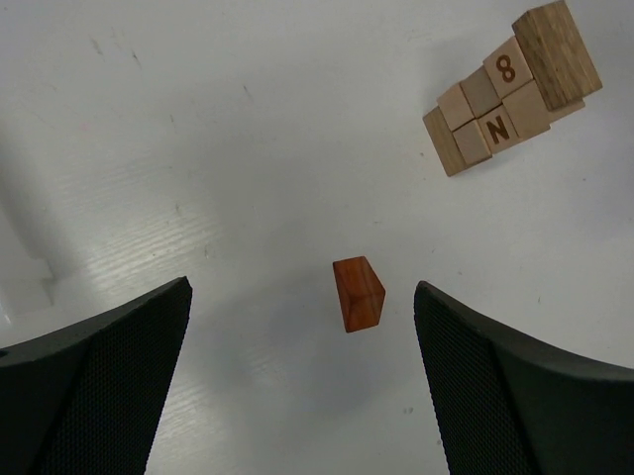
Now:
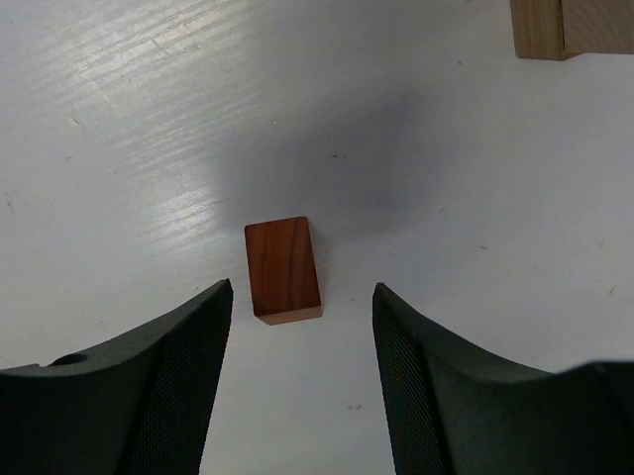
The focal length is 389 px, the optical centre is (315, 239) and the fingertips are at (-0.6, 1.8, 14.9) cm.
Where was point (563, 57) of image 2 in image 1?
[466, 167]
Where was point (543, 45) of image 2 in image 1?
[457, 164]
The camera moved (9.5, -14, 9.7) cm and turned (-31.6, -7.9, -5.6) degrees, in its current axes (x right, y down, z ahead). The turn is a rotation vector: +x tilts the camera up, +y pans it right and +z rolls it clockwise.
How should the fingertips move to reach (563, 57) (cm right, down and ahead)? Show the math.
In image 1: (466, 167)
Lens distortion: small
Corrected for the turn = (466, 167) rotated by (31.6, 7.9, 5.6) degrees = (618, -104)
Disparity in y = -104 - 57 = -161 px
Pixels from centre = -104 - 239 = -343 px
Depth = (focal length * move down - pixels from centre * move ahead) / disparity = (389 * (-14) - (-343) * 9.7) / (-161) = (-5446 - (-3327.1)) / (-161) = -2118.9 / (-161) = 13.2 cm
Right of the camera ≈ 8.5 cm
Down from the camera ≈ -6.3 cm
Offset = (right, down, depth) - fingertips = (8.5, -6.3, 13.2) - (-0.6, 1.8, 14.9) = (9.1, -8.1, -1.7) cm
Between the fingers? no
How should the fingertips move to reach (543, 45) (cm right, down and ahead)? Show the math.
In image 1: (457, 164)
Lens distortion: small
Corrected for the turn = (457, 164) rotated by (31.6, 7.9, 5.6) degrees = (607, -110)
Disparity in y = -110 - 45 = -155 px
Pixels from centre = -110 - 239 = -349 px
Depth = (focal length * move down - pixels from centre * move ahead) / disparity = (389 * (-14) - (-349) * 9.7) / (-155) = (-5446 - (-3385.3)) / (-155) = -2060.7 / (-155) = 13.3 cm
Right of the camera ≈ 7.9 cm
Down from the camera ≈ -6.8 cm
Offset = (right, down, depth) - fingertips = (7.9, -6.8, 13.3) - (-0.6, 1.8, 14.9) = (8.5, -8.6, -1.6) cm
Between the fingers? no
